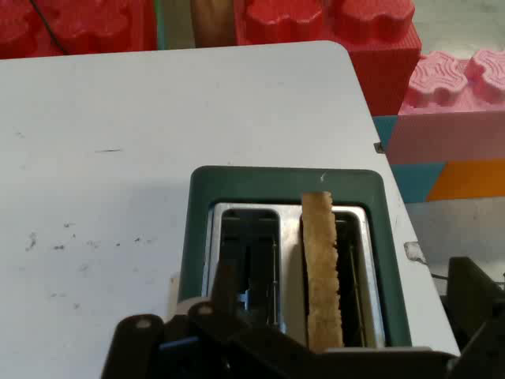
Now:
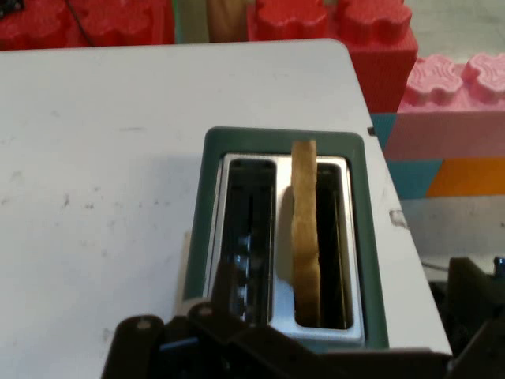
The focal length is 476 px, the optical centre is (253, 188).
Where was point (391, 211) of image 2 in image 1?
[406, 243]
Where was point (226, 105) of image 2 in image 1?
[215, 120]
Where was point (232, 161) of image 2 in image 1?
[224, 211]
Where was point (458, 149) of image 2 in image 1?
[461, 151]
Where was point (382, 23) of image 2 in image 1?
[382, 19]
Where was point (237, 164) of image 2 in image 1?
[230, 214]
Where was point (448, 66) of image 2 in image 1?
[451, 63]
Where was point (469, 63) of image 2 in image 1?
[472, 59]
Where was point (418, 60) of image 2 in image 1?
[420, 58]
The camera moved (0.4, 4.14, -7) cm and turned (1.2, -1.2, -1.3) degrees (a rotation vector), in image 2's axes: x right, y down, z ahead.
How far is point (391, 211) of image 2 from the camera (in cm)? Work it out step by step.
Match in image 1: (406, 243)
Lens distortion: small
Corrected for the turn = (406, 243) rotated by (-1.2, 1.2, 1.3) degrees = (416, 257)
Disparity in y = 257 − 211 = 46 px
Pixels from centre = 257 − 188 = 69 px
Depth = (focal length × move down − pixels from centre × move ahead) / disparity = (476 × 4.14 − 69 × (-7)) / 46 = (1970.64 − (-483)) / 46 = 2453.64 / 46 = 53.3 cm
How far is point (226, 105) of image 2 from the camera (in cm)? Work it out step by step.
Match in image 1: (215, 120)
Lens distortion: small
Corrected for the turn = (215, 120) rotated by (-1.2, 1.2, 1.3) degrees = (227, 130)
Disparity in y = 130 − 105 = 25 px
Pixels from centre = 130 − 188 = -58 px
Depth = (focal length × move down − pixels from centre × move ahead) / disparity = (476 × 4.14 − (-58) × (-7)) / 25 = (1970.64 − 406) / 25 = 1564.64 / 25 = 62.6 cm
